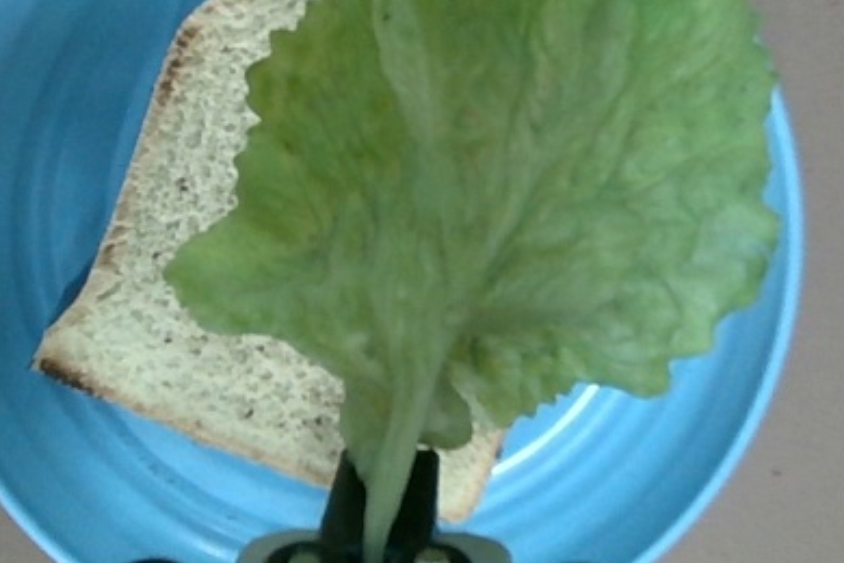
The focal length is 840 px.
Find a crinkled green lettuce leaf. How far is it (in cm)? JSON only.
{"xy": [503, 167], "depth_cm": 13.5}
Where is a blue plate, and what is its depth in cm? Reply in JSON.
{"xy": [50, 55], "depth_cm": 18.2}
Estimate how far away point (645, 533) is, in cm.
19.5
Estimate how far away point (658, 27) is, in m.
0.136
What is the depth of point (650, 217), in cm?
14.0
